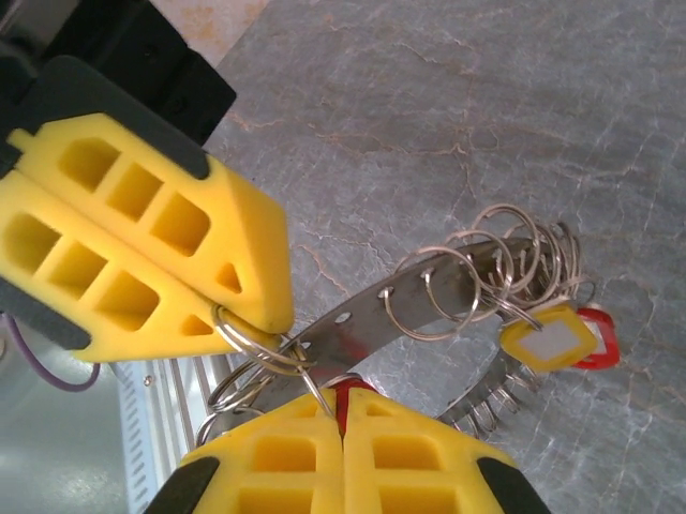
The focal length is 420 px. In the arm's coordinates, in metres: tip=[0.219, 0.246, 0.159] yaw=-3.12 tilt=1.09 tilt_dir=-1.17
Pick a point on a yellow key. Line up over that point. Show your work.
Yellow key: at (565, 342)
Where the gripper would land: (522, 451)
Gap right in the image ≈ 0.039 m
Gap up in the image ≈ 0.026 m
Image right, in the arm's axes = (cos(yaw), sin(yaw)) = (cos(-3.12), sin(-3.12)) = (-1.000, -0.022)
Image up, in the arm's axes = (-sin(yaw), cos(yaw)) = (0.022, -1.000)
Move = gap right * image right + gap up * image up = 0.039 * (-1.000, -0.022) + 0.026 * (0.022, -1.000) = (-0.038, -0.027) m
New position = tip + move = (0.219, 0.246) + (-0.038, -0.027) = (0.181, 0.219) m
Length of the move = sqrt((-0.038)^2 + (-0.027)^2) = 0.047 m
Lined up before moving (within 0.02 m)? 0.047 >= 0.02, so no
